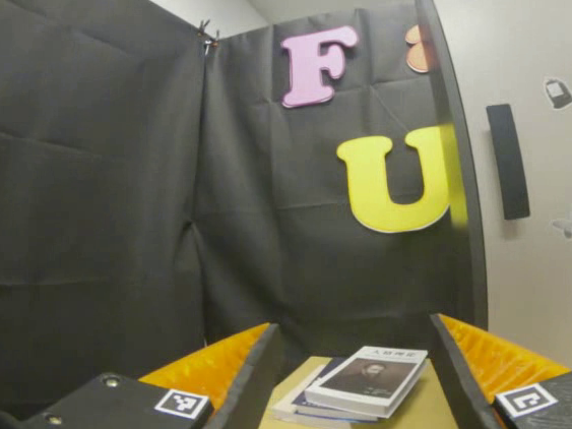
- How much extra distance from the camera does pixel <208, 141> have compared with pixel <482, 96>?
- 75.9 centimeters
- How much distance lies between pixel <208, 141> and pixel <482, 96>, point to point?
- 93.2 centimeters
- Depth to pixel <315, 268>, please.
- 97.9 centimeters
- Does the camera see pixel <410, 328> from a shorter distance than pixel <409, 376>?
- no
- Work out how far pixel <91, 124> is from the camera's viewpoint.
- 76.1 centimeters
- How far away from the viewer does pixel <410, 269> sit?
- 87.6 centimeters
